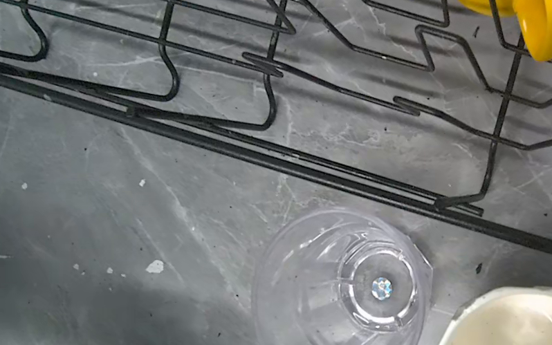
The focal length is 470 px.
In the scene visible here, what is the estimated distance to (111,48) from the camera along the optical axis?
1.316 feet

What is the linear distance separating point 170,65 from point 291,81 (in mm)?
86

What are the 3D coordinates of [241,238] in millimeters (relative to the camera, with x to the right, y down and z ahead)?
(-20, 43, 339)

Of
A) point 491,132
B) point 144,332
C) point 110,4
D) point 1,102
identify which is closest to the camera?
point 491,132

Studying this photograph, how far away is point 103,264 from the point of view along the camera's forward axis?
15.19 inches

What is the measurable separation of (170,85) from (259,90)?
6.7cm

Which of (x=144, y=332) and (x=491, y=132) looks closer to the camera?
(x=491, y=132)

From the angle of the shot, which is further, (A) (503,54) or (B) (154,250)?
(B) (154,250)

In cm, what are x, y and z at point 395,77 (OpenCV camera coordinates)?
(7.7, -5.8, 30.2)

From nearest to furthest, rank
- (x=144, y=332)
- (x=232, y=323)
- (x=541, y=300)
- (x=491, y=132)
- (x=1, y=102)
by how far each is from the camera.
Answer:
1. (x=541, y=300)
2. (x=491, y=132)
3. (x=232, y=323)
4. (x=144, y=332)
5. (x=1, y=102)

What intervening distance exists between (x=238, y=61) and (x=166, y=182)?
99 millimetres

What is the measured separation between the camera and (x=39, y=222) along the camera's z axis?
0.414 m

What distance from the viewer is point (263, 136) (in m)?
0.341

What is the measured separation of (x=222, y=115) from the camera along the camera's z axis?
14.04 inches

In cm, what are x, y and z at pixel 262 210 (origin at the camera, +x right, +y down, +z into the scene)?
(-0.6, 2.5, 33.5)

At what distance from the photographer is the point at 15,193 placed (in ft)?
1.397

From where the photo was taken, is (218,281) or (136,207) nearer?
(218,281)

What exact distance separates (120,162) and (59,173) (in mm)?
50

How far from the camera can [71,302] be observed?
0.394 metres

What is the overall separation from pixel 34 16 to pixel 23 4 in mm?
27

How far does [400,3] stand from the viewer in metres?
0.306

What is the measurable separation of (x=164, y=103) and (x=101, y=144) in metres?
0.057

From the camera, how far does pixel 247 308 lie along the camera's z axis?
0.331m
